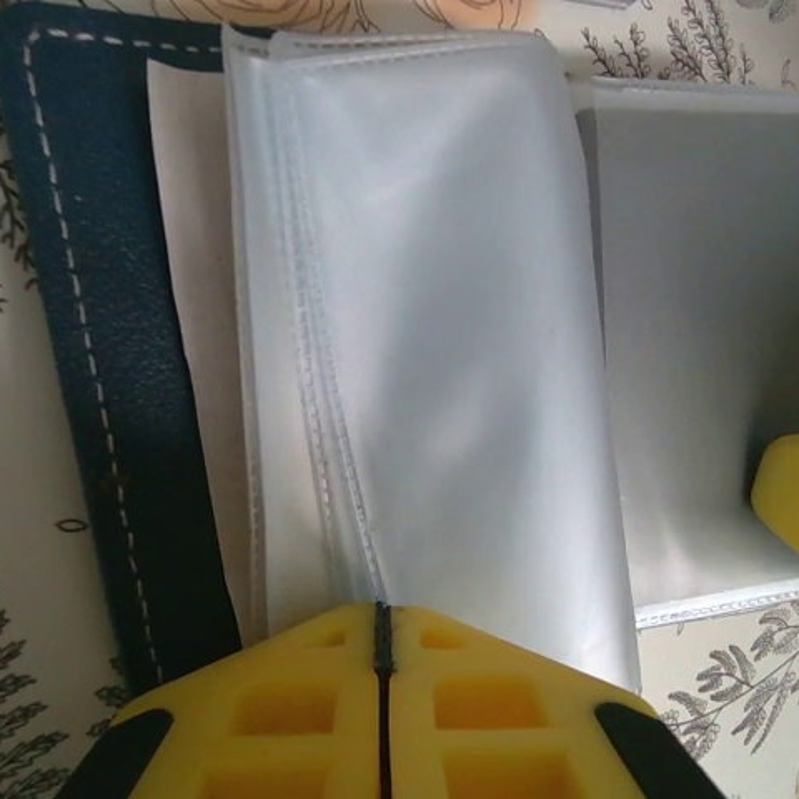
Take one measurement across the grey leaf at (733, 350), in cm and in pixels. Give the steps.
Physical span ~ 10.0 cm
Edge pixels: (705, 85), (761, 605)
Span in pixels = sqrt((761 - 705)**2 + (605 - 85)**2) = 523 px
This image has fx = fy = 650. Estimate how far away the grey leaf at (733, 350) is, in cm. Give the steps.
Depth = focal length * physical span / span in pixels = 650 * 10.0 / 523 = 12.4 cm
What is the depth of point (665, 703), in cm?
14.8
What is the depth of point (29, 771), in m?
0.07
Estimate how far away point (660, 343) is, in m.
0.11
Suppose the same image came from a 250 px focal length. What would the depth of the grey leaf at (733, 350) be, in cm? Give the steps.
Depth = focal length * physical span / span in pixels = 250 * 10.0 / 523 = 4.8 cm
